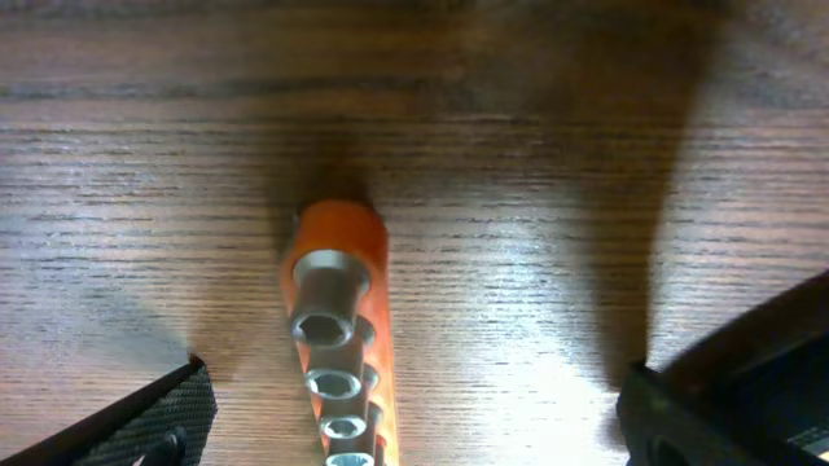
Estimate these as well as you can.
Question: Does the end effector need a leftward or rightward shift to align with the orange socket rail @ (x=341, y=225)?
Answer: Left, as far as I can tell.

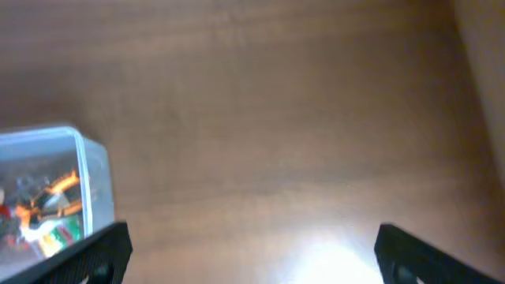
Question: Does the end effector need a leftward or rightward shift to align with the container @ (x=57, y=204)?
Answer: Left, as far as I can tell.

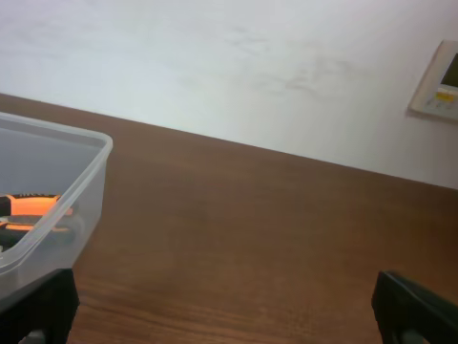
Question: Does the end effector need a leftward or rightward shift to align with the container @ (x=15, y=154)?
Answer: Left, as far as I can tell.

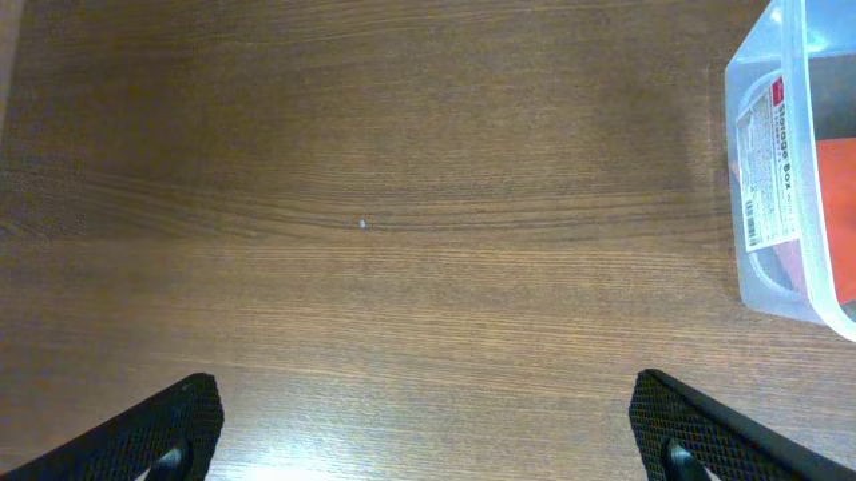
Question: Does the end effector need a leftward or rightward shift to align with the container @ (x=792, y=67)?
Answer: Right, as far as I can tell.

